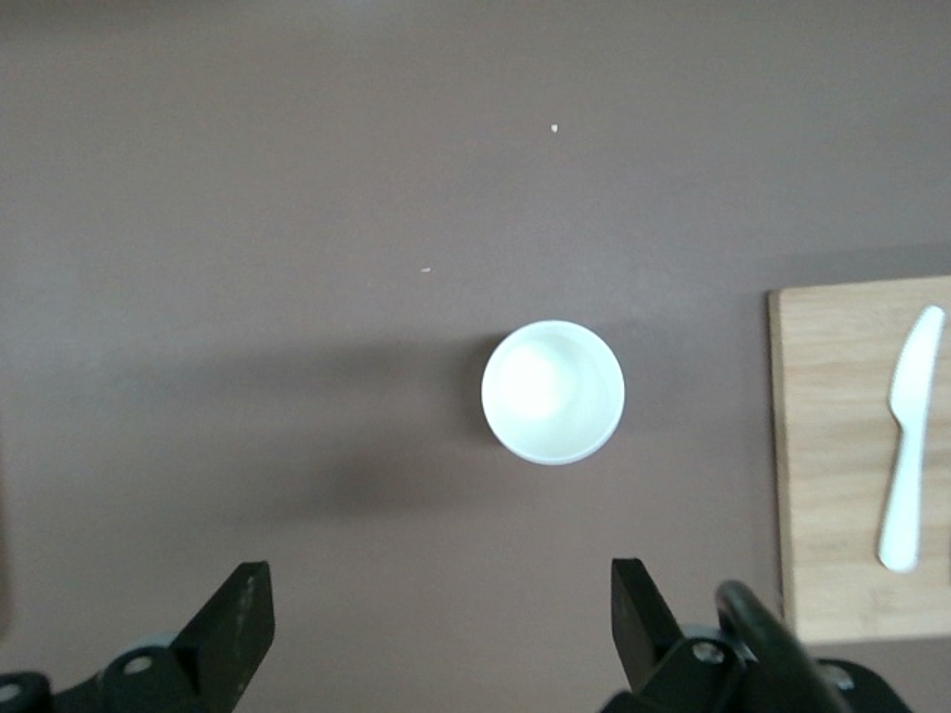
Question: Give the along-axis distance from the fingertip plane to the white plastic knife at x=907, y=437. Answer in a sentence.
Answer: Measured along the approach axis, the fingertips are short of the white plastic knife at x=907, y=437 by 8.0 inches.

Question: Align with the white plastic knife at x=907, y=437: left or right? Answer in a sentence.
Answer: With the gripper as reference, the white plastic knife at x=907, y=437 sits to the right.

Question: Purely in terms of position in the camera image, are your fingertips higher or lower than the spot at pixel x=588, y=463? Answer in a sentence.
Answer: The fingertips are lower in the camera image.

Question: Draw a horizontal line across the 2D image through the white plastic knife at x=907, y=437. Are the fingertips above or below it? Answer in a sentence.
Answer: The fingertips appear below the white plastic knife at x=907, y=437 in the 2D image.

